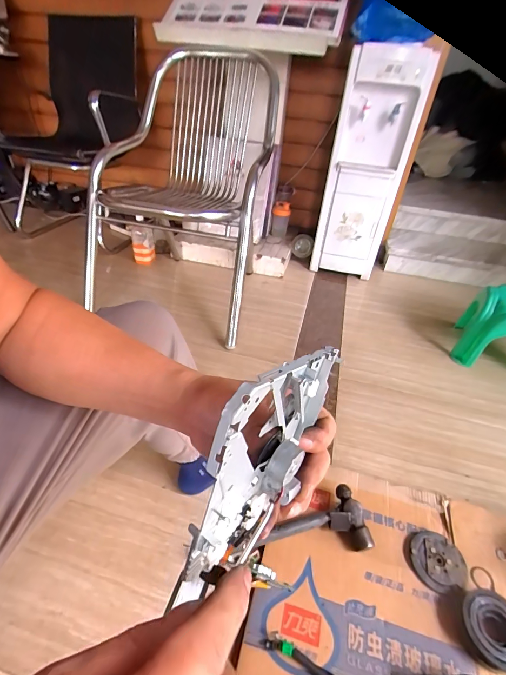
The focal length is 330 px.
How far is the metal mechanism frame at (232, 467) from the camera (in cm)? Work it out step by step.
Endpoints: (337, 349), (166, 609)
Actual span ~ 18.0 cm
Span in the image = sqrt((337 - 166)**2 + (609 - 349)**2) = 311 px
Distance = focal length * actual span / span in the image = 330 * 18.0 / 311 = 19.1 cm
